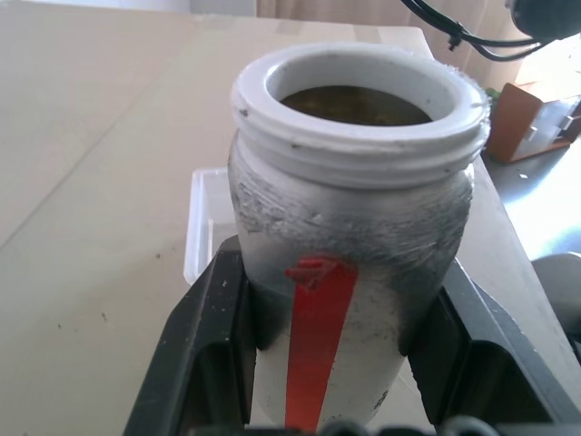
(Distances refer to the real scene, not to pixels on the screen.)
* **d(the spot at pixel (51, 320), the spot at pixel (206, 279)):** 20.9 centimeters
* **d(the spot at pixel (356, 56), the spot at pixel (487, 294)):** 5.2 centimeters
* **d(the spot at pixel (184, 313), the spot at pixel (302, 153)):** 3.7 centimeters
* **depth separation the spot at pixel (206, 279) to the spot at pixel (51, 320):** 15.1 centimeters
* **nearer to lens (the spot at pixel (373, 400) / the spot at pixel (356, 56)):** The spot at pixel (356, 56)
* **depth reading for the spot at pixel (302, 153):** 5.1 centimeters
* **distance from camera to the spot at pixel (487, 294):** 6.9 centimeters
